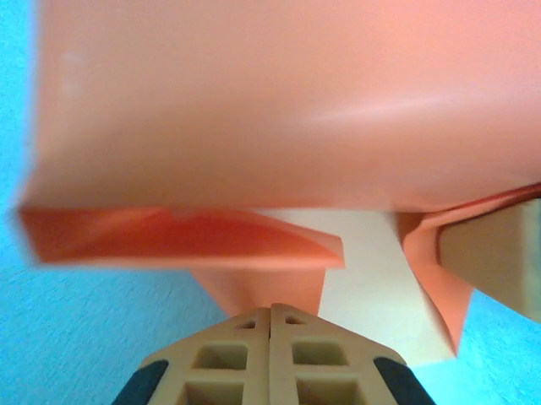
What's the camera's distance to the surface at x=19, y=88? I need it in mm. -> 105
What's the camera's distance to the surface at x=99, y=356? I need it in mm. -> 94
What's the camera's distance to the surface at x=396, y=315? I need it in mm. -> 121
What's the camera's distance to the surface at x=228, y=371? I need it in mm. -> 60
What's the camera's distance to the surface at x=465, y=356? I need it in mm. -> 123
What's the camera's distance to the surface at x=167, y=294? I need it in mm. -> 102
